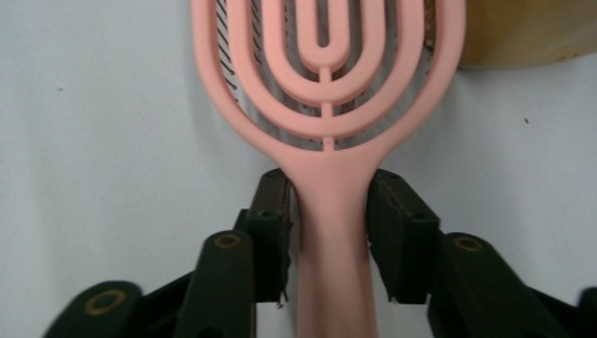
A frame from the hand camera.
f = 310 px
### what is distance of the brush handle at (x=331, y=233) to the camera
That's 8.1 cm.

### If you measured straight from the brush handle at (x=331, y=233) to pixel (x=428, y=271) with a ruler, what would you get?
About 2.5 cm, straight-line.

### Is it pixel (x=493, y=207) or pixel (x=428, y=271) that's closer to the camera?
Pretty sure it's pixel (x=428, y=271).

